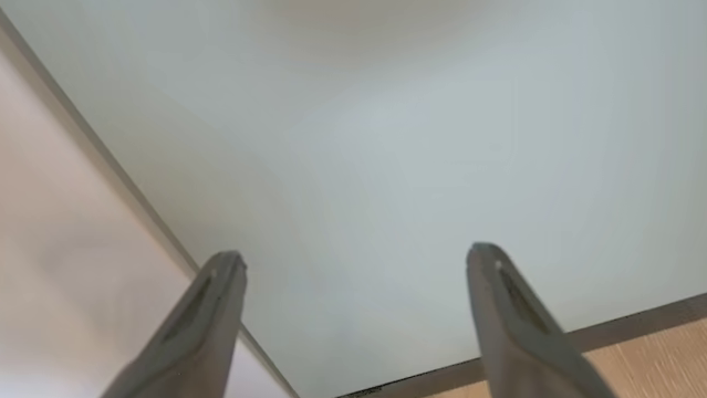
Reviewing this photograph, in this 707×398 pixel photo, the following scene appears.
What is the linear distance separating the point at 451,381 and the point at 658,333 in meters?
0.211

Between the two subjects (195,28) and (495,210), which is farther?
(495,210)

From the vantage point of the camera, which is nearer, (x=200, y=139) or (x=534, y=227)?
(x=200, y=139)

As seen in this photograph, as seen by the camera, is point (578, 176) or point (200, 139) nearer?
point (200, 139)

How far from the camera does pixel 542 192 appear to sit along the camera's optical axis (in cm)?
34.8

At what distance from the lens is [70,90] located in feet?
0.835

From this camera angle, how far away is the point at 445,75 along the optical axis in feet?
0.918

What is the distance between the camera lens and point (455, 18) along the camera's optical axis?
26.0cm

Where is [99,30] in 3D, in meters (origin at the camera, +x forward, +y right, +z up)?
(0.239, -0.112, 0.074)

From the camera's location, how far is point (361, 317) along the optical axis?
0.408 meters

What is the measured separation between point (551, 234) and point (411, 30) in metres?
0.191

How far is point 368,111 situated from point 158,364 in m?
0.223

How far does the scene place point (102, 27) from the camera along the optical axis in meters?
0.238

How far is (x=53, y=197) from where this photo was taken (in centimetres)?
29.5

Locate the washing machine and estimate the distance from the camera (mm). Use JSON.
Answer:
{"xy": [17, 239], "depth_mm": 310}

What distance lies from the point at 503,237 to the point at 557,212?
3.8cm

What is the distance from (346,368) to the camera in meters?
0.453

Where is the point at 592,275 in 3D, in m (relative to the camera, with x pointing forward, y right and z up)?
(0.416, 0.184, -0.060)
